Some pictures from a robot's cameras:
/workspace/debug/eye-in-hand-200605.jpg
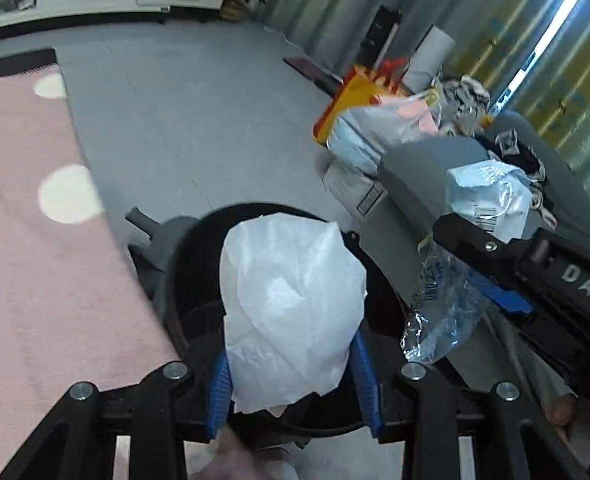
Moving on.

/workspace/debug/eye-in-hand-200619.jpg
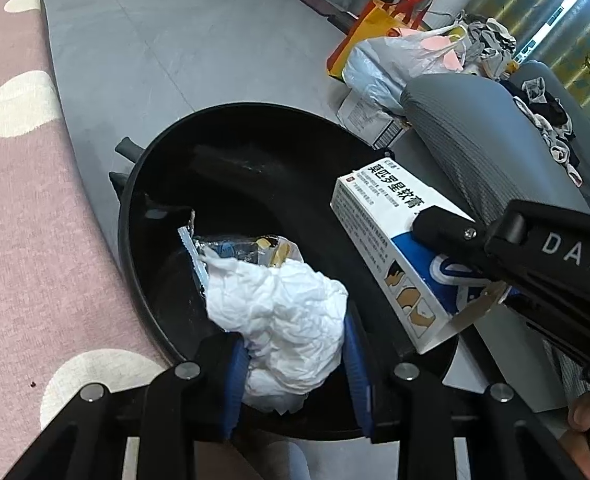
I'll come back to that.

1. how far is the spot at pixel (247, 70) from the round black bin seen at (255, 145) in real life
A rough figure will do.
84 centimeters
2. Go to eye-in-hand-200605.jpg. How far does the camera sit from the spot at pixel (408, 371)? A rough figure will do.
8 centimeters
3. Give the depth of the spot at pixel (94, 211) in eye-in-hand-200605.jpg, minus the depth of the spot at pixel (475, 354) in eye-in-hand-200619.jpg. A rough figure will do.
-49 centimeters
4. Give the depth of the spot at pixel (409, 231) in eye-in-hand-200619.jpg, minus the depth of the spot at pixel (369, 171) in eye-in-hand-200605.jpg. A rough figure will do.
-80 centimeters
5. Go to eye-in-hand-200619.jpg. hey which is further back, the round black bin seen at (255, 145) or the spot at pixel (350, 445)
the spot at pixel (350, 445)
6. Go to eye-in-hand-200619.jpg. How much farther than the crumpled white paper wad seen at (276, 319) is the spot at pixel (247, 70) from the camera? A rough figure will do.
81 centimeters
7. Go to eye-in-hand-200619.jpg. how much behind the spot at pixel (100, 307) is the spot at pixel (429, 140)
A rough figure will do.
42 centimeters
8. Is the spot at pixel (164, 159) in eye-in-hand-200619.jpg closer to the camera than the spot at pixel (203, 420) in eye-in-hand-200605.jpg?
no
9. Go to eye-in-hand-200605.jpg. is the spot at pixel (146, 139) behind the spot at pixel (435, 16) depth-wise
no
